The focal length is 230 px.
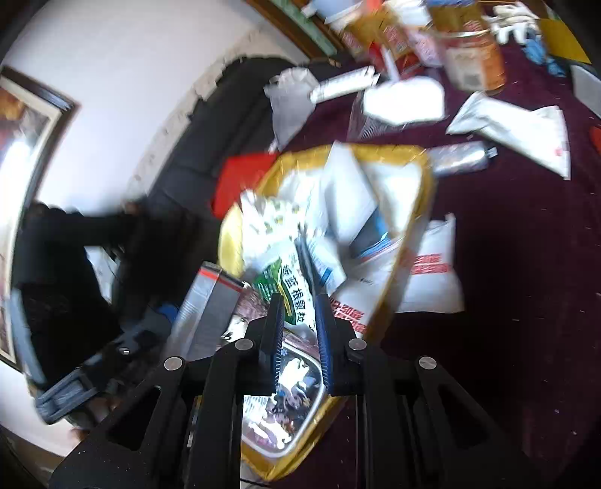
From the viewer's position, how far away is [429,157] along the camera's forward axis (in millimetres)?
159

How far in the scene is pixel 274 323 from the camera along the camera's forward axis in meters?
0.09

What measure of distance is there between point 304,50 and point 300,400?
162.0 cm

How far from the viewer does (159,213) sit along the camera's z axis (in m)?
0.93

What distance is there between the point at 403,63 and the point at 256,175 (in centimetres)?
59.2

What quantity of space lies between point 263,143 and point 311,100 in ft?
2.47

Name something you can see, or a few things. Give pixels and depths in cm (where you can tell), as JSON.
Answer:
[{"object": "tray", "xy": [421, 169], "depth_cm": 13.4}, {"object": "white packet", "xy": [515, 128]}, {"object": "silver tube", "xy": [458, 158], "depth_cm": 13.7}]

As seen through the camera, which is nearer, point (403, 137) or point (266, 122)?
point (403, 137)

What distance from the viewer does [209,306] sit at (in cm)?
15.2

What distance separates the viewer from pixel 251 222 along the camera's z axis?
0.667ft

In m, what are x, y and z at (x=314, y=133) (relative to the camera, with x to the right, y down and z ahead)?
(0.024, -0.159, 0.300)

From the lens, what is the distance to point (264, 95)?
3.295 ft

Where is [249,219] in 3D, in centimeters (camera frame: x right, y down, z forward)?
(-4.3, -2.5, 20.6)

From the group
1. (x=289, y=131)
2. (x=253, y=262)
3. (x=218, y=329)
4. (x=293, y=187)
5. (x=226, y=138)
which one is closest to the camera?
(x=218, y=329)

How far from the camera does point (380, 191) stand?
6.37 inches

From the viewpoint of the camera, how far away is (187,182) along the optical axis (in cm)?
94.9

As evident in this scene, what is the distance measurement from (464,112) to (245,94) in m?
1.14

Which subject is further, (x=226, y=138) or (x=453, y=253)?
(x=226, y=138)
